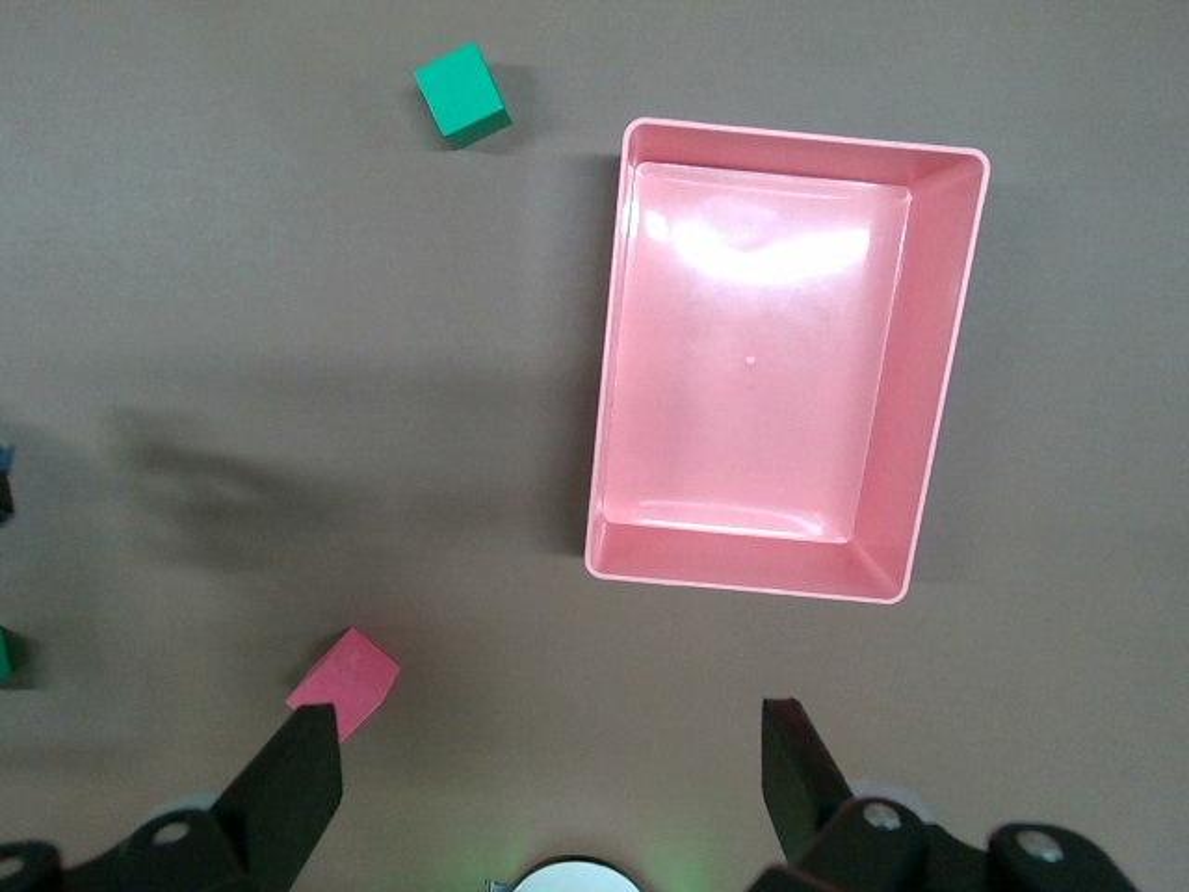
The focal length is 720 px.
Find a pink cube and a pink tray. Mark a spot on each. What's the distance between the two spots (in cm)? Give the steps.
Pink cube: at (353, 679), depth ≈ 60.7 cm
Pink tray: at (790, 268), depth ≈ 57.5 cm
Difference in the image plane ≈ 49.6 cm
Depth difference = 60.7 - 57.5 = 3.2 cm
Distance = √(difference in the image plane² + depth difference²) = √(49.6² + 3.2²) = 49.7 cm
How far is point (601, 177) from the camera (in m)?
0.565
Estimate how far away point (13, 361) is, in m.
0.609
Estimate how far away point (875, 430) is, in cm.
59.8
